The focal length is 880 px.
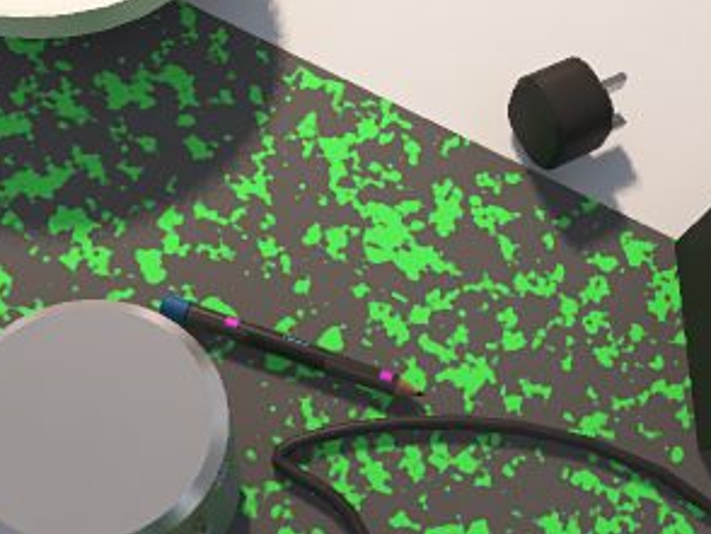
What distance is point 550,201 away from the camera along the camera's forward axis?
1.356ft

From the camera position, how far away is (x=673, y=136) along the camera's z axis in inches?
17.16

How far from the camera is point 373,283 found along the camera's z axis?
1.275ft

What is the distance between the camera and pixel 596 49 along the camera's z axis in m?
0.451

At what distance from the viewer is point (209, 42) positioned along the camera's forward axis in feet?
1.403

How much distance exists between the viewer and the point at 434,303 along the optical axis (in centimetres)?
38.8

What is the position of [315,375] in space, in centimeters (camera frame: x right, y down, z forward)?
(-1.6, 4.6, 37.0)

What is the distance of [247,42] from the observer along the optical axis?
430 millimetres

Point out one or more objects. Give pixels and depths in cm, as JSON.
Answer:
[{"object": "pen", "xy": [286, 346], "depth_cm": 36.4}, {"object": "plug", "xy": [564, 112], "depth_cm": 38.7}, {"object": "can", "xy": [95, 440], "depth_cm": 24.4}]

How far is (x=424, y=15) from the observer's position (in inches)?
17.62

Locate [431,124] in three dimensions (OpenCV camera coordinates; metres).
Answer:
(0.037, -0.066, 0.423)
